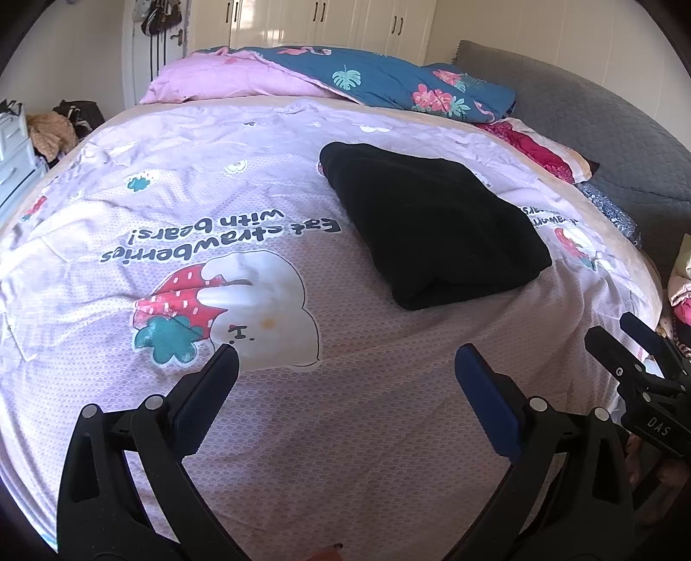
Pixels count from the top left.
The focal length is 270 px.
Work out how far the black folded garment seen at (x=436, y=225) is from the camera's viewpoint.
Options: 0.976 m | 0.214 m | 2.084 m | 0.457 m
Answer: 0.214 m
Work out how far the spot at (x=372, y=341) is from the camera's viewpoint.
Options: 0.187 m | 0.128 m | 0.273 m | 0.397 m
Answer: 0.187 m
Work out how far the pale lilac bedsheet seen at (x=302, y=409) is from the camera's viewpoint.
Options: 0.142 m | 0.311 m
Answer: 0.142 m
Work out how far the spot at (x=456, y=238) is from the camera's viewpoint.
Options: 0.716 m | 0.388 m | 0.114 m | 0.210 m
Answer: 0.210 m
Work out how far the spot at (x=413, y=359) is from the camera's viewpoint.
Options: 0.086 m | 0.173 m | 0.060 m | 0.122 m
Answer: 0.173 m
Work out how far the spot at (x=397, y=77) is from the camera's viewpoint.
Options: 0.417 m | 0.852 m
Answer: 0.852 m
